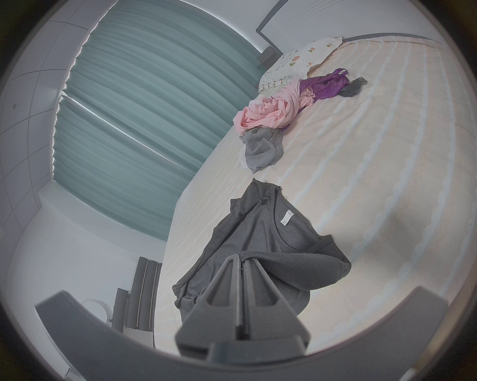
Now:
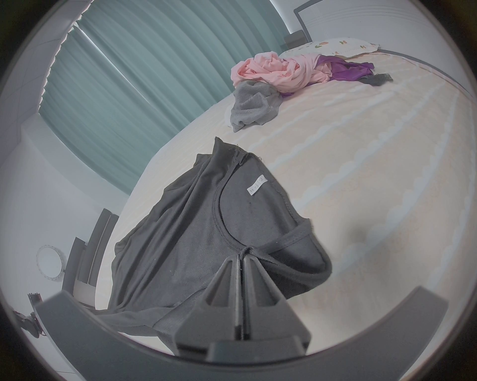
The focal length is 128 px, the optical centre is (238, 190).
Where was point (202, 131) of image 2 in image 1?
[222, 173]
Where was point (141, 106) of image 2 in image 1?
[154, 158]
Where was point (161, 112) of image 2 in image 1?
[174, 159]
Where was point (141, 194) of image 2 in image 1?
[183, 239]
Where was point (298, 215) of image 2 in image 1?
[318, 235]
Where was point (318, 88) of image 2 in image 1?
[308, 114]
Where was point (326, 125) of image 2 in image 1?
[324, 157]
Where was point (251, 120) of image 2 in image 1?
[265, 164]
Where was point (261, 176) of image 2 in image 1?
[289, 211]
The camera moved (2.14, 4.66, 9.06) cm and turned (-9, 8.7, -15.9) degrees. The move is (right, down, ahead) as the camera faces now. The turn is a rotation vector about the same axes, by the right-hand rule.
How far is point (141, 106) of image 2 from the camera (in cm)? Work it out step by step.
Same point in image 1: (154, 158)
Lens distortion: too large to triangulate
Depth ≈ 107.4 cm
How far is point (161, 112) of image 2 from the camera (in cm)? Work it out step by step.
Same point in image 1: (174, 159)
Lens distortion: too large to triangulate
Depth ≈ 118.4 cm
